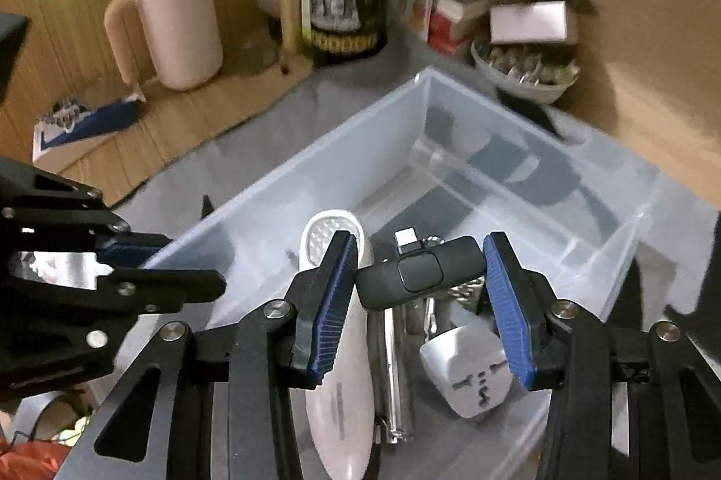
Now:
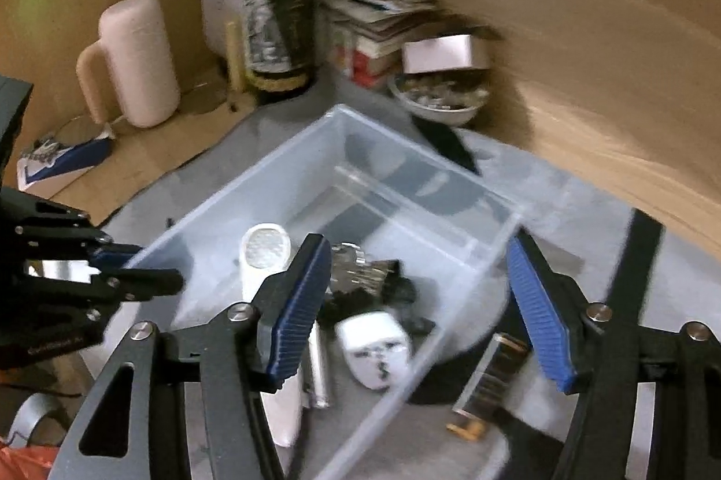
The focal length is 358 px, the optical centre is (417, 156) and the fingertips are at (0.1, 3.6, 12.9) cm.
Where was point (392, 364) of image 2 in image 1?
[493, 387]
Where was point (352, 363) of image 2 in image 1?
[448, 389]
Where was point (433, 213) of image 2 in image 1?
[528, 203]
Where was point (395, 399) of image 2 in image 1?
[523, 438]
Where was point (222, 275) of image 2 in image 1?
[270, 271]
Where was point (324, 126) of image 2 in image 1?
[409, 92]
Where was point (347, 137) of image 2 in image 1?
[428, 108]
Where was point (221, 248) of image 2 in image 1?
[272, 237]
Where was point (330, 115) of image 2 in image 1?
[419, 80]
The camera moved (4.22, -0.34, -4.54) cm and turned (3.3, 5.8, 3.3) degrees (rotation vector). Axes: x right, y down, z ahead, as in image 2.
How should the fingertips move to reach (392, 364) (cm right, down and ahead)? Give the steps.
Match in image 1: (493, 387)
Lens distortion: too large to triangulate
Estimated depth ~ 17.8 cm
Right of the camera ~ -1.4 cm
Down from the camera ~ 11.8 cm
From the fingertips = (right, down, depth) - fingertips = (-1.4, 11.8, 17.8) - (0.1, 3.6, 12.9) = (-1.5, 8.2, 4.9) cm
Between the fingers? no
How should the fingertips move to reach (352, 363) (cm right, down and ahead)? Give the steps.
Match in image 1: (448, 389)
Lens distortion: too large to triangulate
Estimated depth ~ 17.5 cm
Right of the camera ~ -3.6 cm
Down from the camera ~ 11.7 cm
From the fingertips = (right, down, depth) - fingertips = (-3.6, 11.7, 17.5) - (0.1, 3.6, 12.9) = (-3.7, 8.1, 4.6) cm
Between the fingers? no
